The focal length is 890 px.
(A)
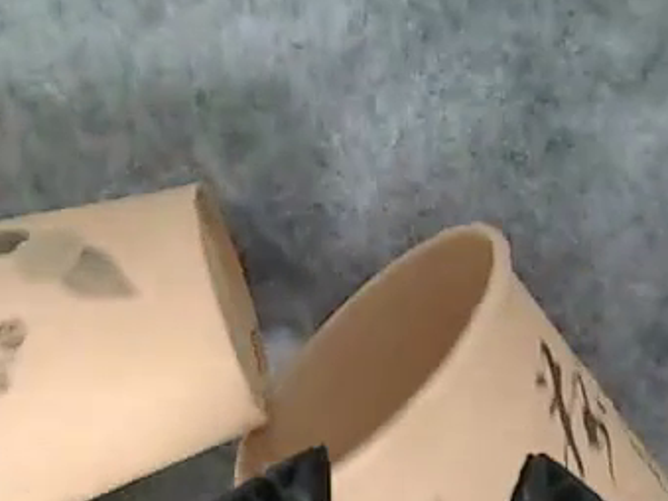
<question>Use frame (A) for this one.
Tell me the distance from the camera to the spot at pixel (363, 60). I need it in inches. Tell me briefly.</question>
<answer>7.8 inches or so.</answer>
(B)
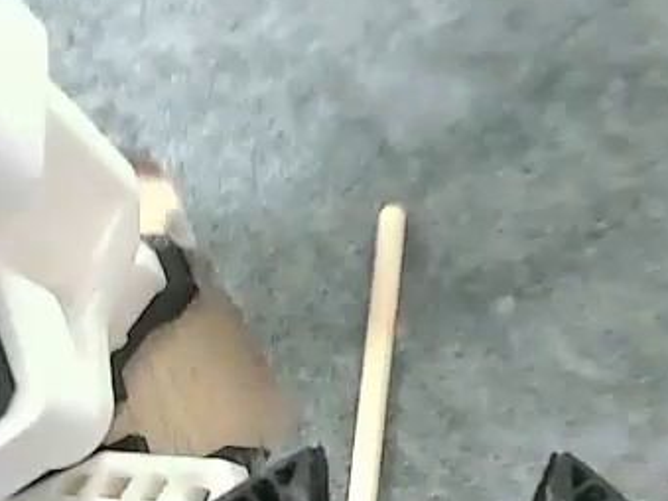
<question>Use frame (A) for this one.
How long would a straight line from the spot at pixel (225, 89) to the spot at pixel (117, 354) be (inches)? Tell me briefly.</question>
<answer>Somewhere around 2.8 inches.</answer>
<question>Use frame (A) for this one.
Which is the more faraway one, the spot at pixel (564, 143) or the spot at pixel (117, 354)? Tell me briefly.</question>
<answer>Probably the spot at pixel (564, 143).</answer>
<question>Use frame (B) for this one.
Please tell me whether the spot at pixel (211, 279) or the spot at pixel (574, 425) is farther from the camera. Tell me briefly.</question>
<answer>That's the spot at pixel (211, 279).</answer>
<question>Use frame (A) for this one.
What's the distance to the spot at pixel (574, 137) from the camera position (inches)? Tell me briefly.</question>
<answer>The camera is 7.8 inches from the spot at pixel (574, 137).</answer>
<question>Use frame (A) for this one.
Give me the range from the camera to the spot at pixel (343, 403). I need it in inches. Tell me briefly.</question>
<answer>Somewhere near 7.3 inches.</answer>
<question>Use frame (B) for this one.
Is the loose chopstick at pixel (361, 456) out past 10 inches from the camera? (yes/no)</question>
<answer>No.</answer>
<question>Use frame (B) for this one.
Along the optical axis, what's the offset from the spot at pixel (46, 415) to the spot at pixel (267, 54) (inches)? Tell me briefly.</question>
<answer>Estimated 3.1 inches.</answer>
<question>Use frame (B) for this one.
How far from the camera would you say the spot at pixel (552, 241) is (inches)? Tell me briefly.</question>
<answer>Roughly 7.5 inches.</answer>
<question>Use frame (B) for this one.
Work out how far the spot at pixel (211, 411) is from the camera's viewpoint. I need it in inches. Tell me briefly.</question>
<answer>Roughly 7.7 inches.</answer>
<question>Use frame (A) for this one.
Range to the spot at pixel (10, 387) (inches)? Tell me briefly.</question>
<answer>Maybe 6.2 inches.</answer>
